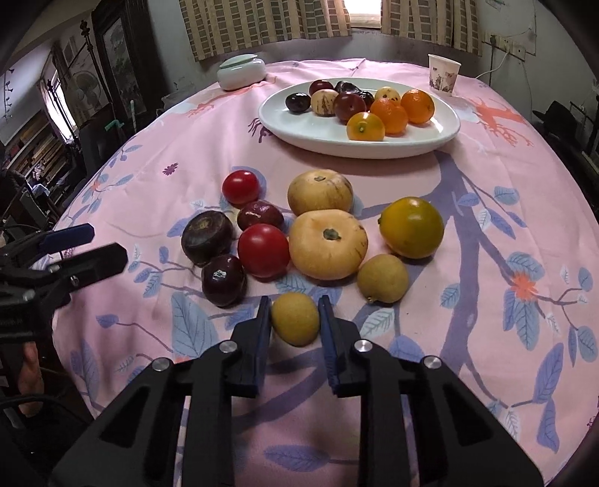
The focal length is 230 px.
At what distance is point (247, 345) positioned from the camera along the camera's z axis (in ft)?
0.27

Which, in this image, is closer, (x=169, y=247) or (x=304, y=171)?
(x=169, y=247)

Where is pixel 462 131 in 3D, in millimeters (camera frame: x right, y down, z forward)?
(227, -155, 226)

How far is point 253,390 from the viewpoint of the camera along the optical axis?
6.5 cm

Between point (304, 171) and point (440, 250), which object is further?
point (304, 171)

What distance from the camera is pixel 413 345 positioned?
107 millimetres

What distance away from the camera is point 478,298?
110 mm

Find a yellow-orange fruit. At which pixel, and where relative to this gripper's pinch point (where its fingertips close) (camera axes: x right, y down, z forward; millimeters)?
(411, 228), offset (65, -46, -9)

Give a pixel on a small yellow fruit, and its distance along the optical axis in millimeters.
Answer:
[295, 323], 108 millimeters

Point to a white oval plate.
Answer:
[285,127]

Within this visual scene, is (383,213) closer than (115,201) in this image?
Yes

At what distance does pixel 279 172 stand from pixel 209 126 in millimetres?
225

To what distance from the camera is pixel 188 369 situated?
69 mm

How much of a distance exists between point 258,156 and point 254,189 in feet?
0.24

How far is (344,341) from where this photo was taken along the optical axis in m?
0.08

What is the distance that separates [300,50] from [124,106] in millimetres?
1420

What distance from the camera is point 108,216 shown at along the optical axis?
234 mm

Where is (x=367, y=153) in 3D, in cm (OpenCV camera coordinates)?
(6.1, -7.8, 18.0)

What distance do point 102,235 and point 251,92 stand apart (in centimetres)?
40.7

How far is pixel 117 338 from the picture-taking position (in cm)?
12.3
